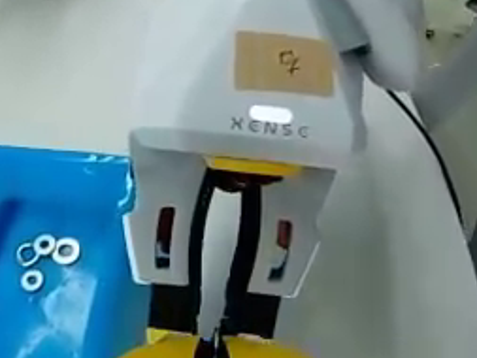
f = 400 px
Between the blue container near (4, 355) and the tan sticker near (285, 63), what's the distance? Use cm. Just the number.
22.2
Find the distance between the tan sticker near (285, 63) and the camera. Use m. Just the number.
0.097
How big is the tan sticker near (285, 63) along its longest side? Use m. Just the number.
0.025
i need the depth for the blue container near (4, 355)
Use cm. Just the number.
19.5
